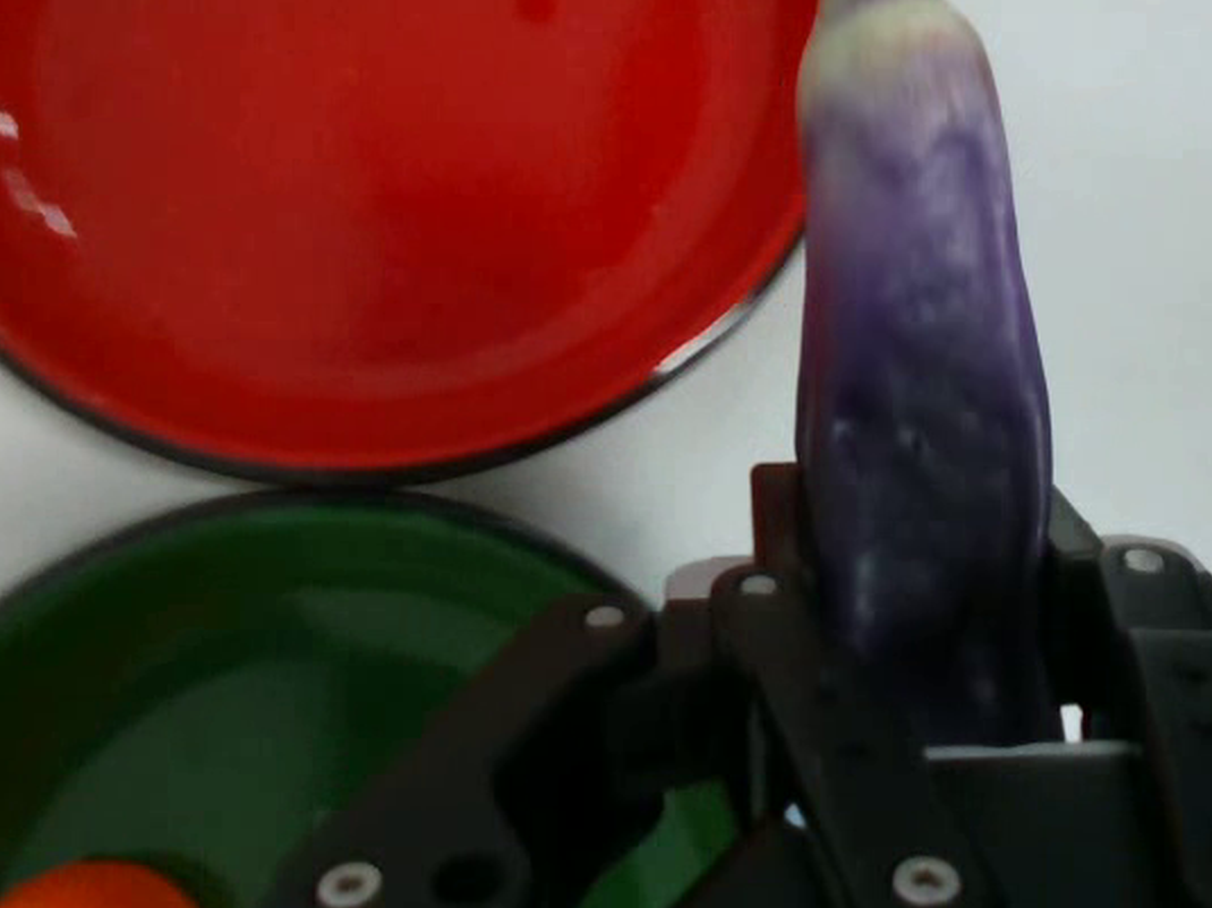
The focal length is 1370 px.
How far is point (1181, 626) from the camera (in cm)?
13.2
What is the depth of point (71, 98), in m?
0.34
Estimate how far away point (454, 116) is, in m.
0.34
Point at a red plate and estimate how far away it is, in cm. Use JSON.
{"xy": [374, 150], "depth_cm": 34.1}
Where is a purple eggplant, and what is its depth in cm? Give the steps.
Location: (925, 442)
Endpoints: (806, 302), (1028, 297)
Span in pixels = sqrt((1028 - 806)^2 + (302 - 297)^2) = 222 px
Actual span: about 2.6 cm
Distance = focal length * actual span / span in pixels = 1370 * 2.6 / 222 = 16.0 cm
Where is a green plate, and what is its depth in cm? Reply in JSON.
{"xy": [205, 680], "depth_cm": 32.1}
